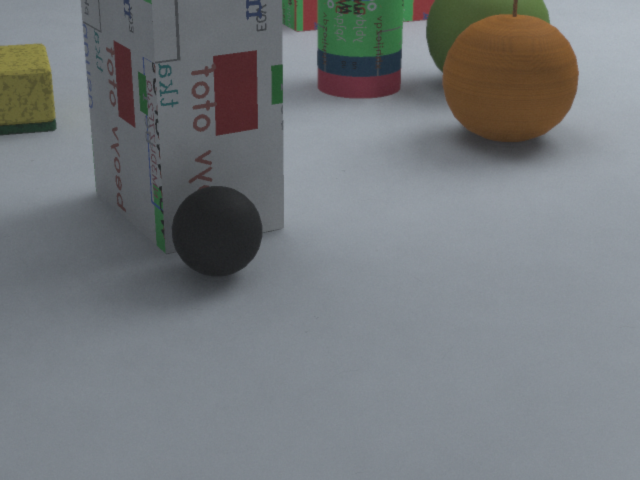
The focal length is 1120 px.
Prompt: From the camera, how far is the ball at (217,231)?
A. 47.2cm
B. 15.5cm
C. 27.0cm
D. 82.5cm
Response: A. 47.2cm

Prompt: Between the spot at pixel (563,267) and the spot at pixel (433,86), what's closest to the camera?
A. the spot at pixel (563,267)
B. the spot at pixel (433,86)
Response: A. the spot at pixel (563,267)

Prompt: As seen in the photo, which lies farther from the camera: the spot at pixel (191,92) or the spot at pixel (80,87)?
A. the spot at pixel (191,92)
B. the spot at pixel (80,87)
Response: B. the spot at pixel (80,87)

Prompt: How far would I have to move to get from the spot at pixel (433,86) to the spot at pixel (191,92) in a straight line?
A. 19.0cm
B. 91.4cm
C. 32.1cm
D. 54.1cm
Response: C. 32.1cm

